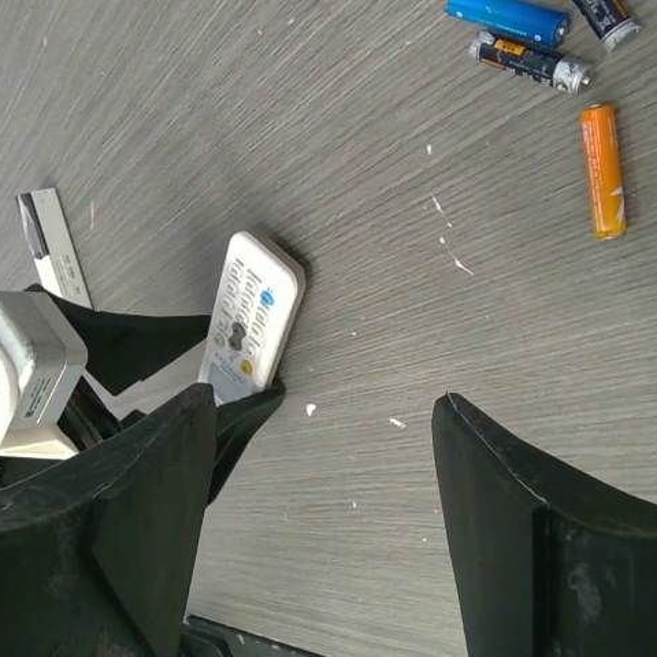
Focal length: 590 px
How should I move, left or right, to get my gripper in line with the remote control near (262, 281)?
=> Left.
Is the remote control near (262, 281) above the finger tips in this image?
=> Yes.
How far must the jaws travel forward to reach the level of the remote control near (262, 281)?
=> 13 cm.
